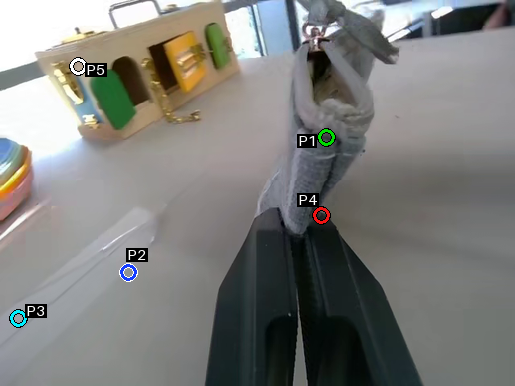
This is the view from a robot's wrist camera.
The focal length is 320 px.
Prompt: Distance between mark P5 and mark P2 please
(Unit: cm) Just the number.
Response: 32.1

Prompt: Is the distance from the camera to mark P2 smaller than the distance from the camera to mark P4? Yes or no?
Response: No

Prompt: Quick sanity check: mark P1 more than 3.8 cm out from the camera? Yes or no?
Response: Yes

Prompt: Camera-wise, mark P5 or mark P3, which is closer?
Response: mark P3

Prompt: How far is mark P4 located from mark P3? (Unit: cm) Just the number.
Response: 20.3

